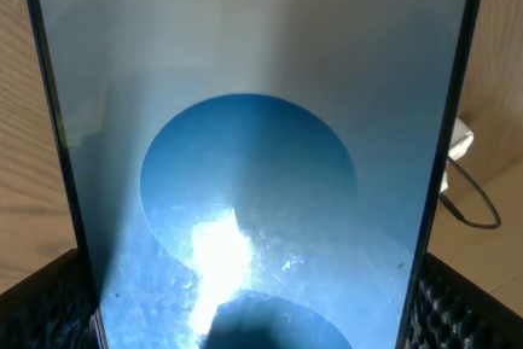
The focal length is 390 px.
In the wrist cam view, is the phone at column 253, row 45 up or down from where the gripper points, and by how much (centimeters)?
Answer: up 5.6
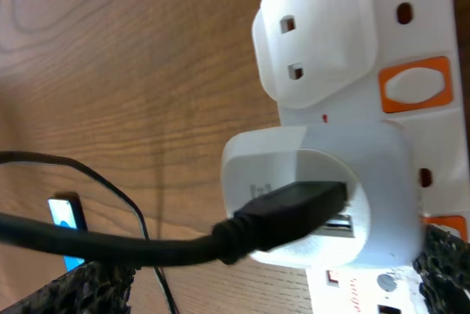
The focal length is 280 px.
In the wrist cam view, is the power strip at column 357, row 57 up or down from where the gripper points, and by how much (centimeters)?
Answer: up 6.2
